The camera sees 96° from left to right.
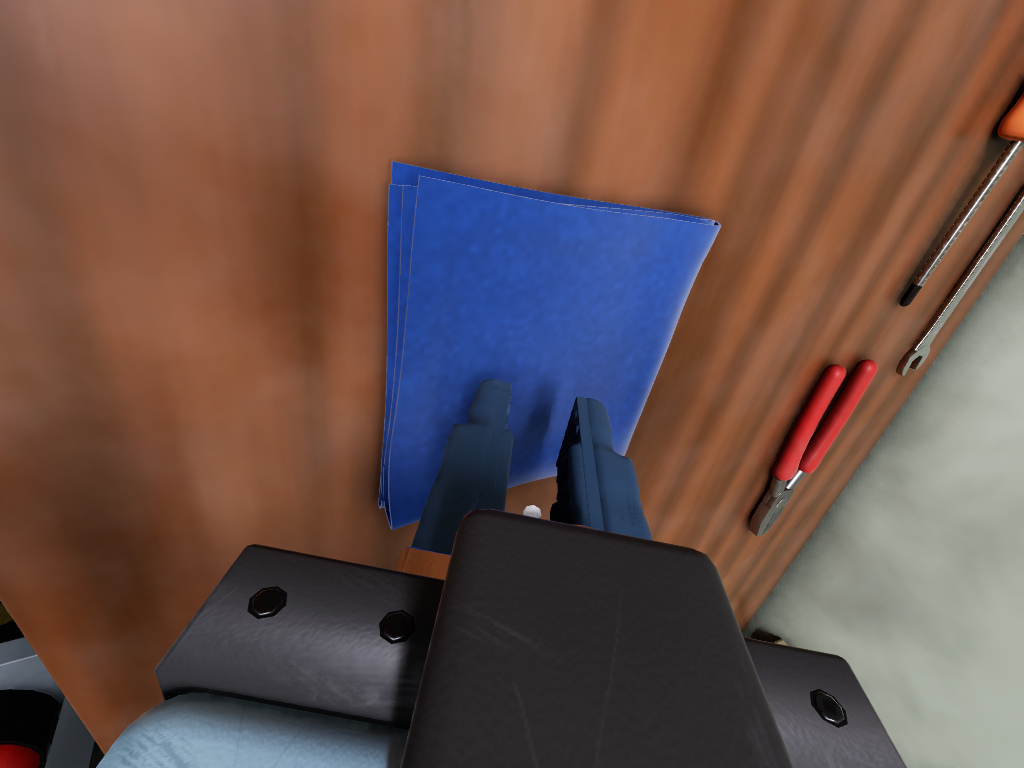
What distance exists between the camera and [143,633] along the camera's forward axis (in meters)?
0.187

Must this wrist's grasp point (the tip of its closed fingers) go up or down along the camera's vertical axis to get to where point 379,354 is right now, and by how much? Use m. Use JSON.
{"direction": "up", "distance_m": 0.024}

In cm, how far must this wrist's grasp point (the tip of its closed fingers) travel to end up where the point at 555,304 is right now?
5.5

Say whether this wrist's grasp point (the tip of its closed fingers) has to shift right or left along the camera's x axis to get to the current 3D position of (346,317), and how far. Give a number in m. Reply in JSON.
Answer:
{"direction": "left", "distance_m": 0.064}

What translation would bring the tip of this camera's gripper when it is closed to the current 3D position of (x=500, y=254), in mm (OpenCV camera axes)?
(-12, -60, 6)

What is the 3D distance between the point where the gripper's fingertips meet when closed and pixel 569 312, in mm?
58

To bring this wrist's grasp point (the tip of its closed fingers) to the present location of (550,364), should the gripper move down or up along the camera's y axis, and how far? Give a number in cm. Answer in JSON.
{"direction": "up", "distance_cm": 2.2}

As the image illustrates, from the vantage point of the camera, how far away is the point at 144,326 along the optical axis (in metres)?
0.131

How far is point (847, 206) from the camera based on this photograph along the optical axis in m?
0.242

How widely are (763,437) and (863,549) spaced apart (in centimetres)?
26.8

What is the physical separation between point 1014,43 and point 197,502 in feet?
1.421

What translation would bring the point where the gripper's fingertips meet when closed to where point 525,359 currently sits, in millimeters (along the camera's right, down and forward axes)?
(-2, -24, 37)

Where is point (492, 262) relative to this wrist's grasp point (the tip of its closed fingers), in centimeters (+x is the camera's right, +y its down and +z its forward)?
(-1.5, -5.7, 0.6)

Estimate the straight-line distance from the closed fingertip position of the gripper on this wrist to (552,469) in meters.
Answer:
0.089

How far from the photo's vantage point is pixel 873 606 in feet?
1.575

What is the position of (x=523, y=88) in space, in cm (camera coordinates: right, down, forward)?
(0.4, -9.2, 14.2)

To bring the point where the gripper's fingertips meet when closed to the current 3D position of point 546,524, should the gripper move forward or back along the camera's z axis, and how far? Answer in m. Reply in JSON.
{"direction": "back", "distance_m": 0.103}

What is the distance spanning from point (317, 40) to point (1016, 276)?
0.512 meters

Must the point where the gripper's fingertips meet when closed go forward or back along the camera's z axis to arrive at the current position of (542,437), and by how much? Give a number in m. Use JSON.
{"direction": "forward", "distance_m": 0.068}

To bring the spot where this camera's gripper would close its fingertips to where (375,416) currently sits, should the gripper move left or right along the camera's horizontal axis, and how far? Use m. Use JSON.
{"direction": "left", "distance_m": 0.062}
